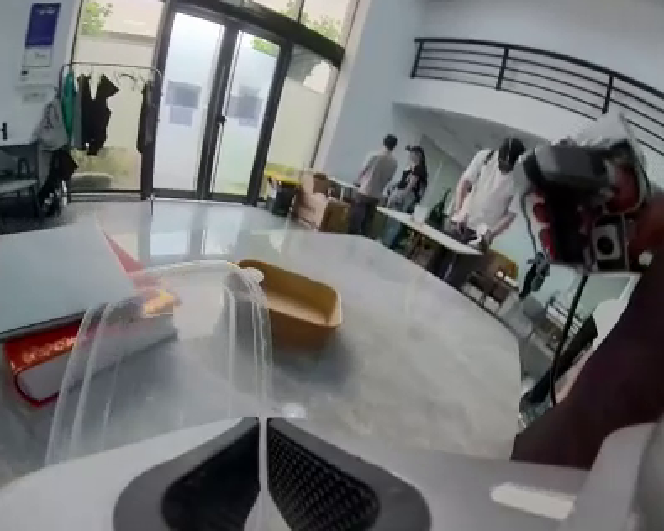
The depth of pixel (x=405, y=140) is 494.0 cm.
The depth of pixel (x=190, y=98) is 245.3 cm.
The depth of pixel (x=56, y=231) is 21.4 cm.
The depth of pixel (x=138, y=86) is 194.8 cm.
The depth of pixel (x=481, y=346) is 56.2 cm.
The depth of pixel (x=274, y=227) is 318.5 cm.
